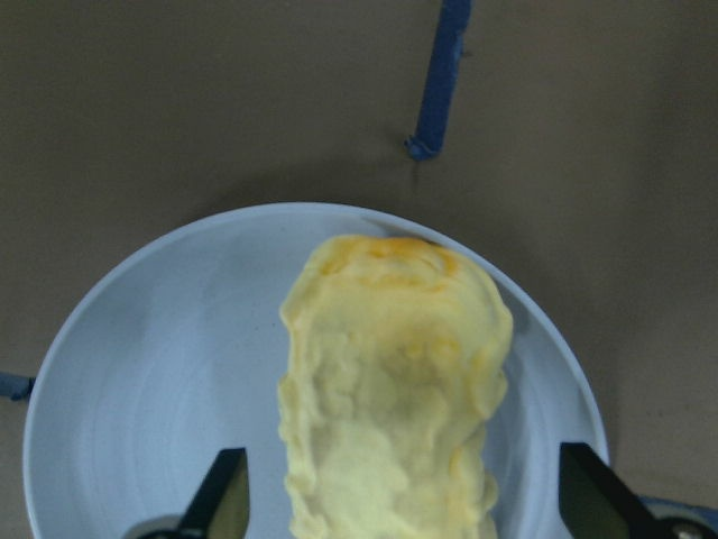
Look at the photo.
**What's the depth to the spot at pixel (107, 49) in mm?**
185

**Report the depth value at the spot at pixel (213, 182). (Unit: mm)**
190

**Please tell me the depth of the spot at pixel (165, 58) as seen from the camera. (Unit: mm)**
185

**What is the distance between the camera and the spot at pixel (282, 403) in mm?**
156

**Depth-wise, which is further back, the spot at pixel (165, 98) or the spot at pixel (294, 303)?**
spot at pixel (165, 98)

